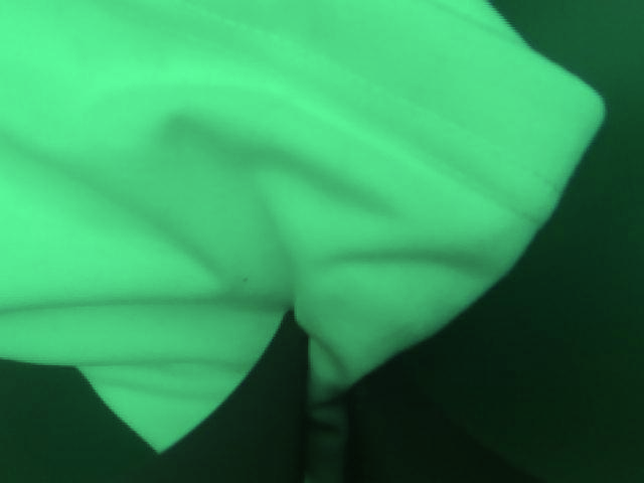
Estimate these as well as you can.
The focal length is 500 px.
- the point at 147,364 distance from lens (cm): 12.5
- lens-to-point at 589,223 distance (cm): 9.8
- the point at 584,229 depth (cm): 9.8
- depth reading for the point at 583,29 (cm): 9.2
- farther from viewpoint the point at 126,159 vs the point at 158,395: point at 158,395
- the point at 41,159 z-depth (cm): 11.3
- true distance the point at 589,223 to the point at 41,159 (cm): 11.7
